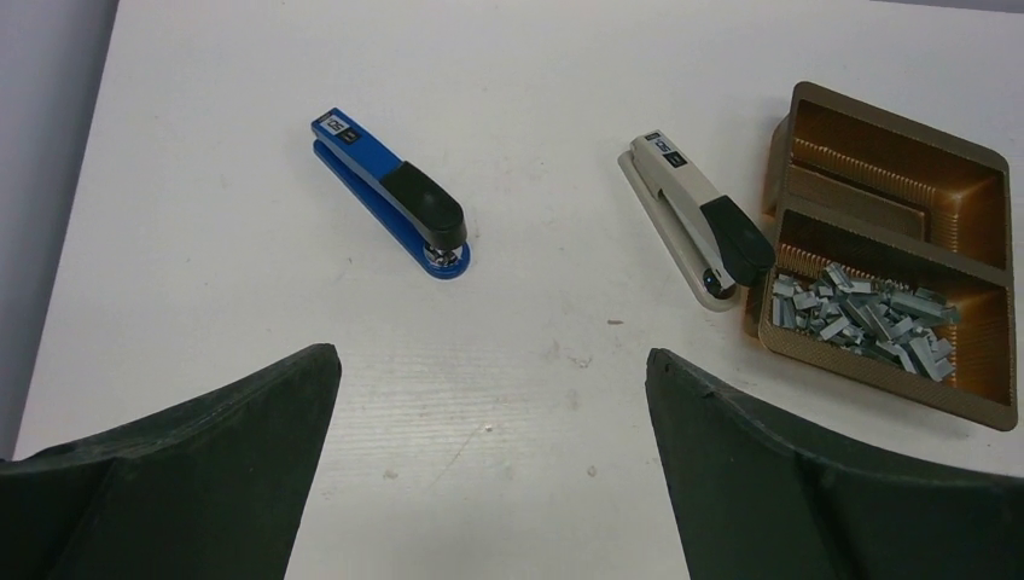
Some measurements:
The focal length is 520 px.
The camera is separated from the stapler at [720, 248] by 38 centimeters.
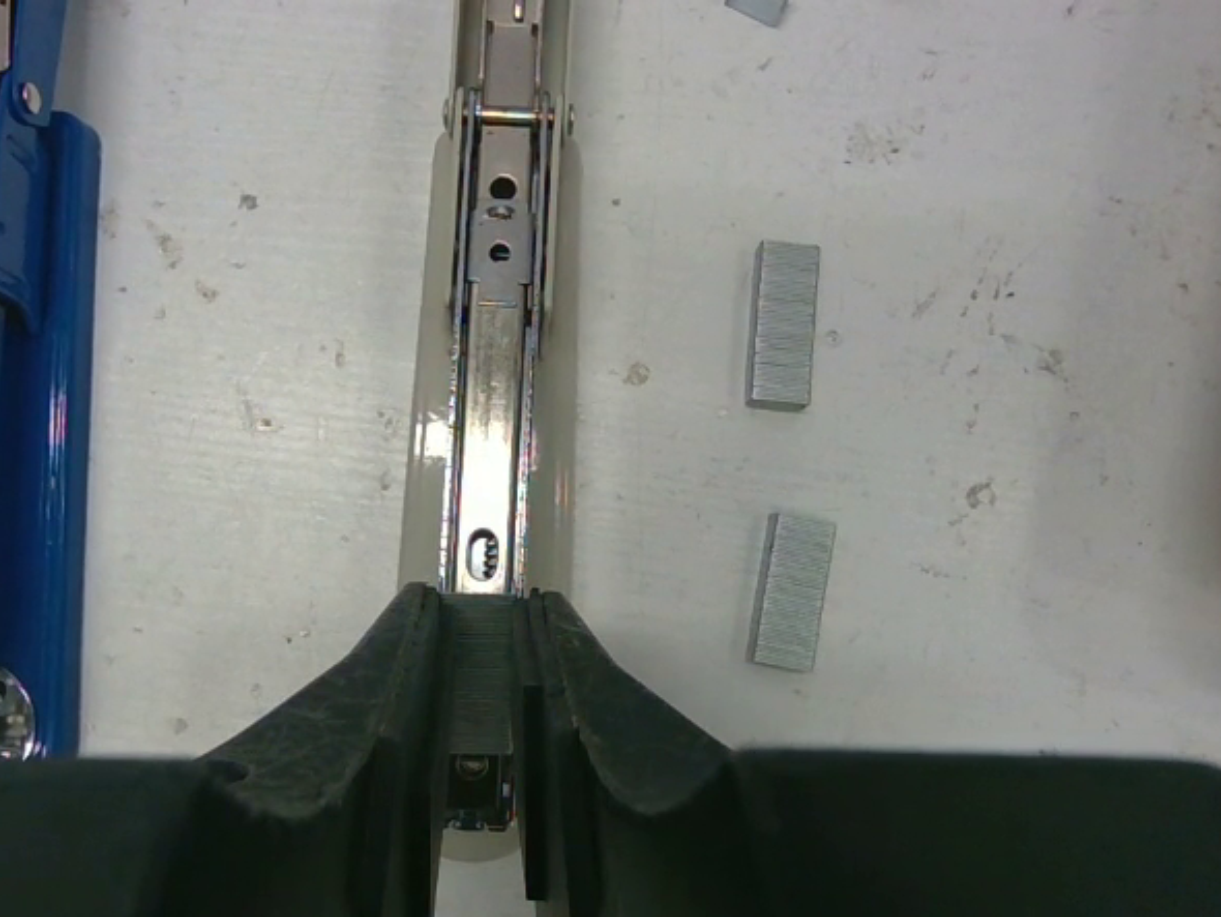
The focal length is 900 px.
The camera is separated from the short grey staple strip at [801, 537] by 19 centimeters.
